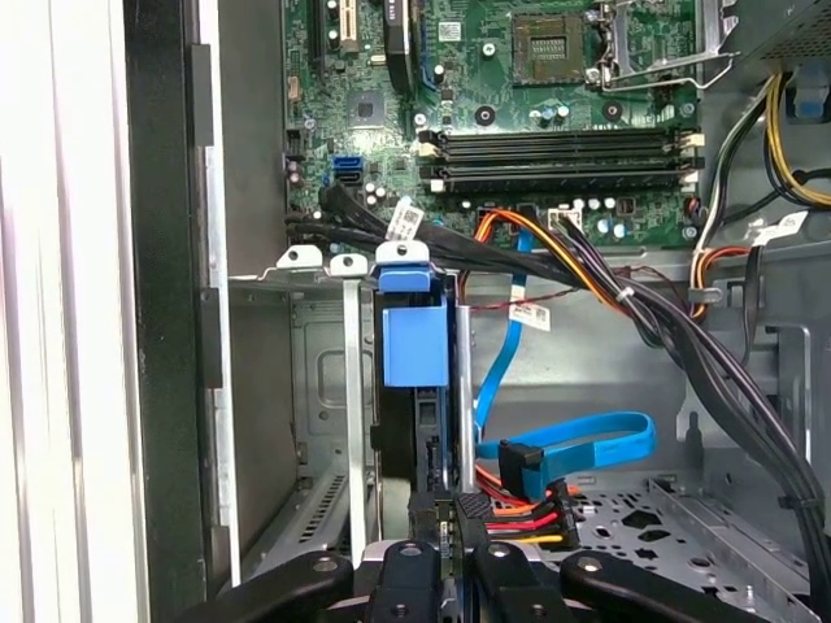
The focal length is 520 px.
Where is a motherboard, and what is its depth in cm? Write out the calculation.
Location: (462, 107)
Endpoints: (287, 123), (697, 123)
Size in pixels = 697 − 287 = 410 px
Real size ≈ 24.5 cm
Distance from the camera = focal length × real size / size in pixels = 520 × 24.5 / 410 = 31.1 cm
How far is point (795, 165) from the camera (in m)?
0.311
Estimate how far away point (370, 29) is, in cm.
30.8
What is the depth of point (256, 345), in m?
0.253
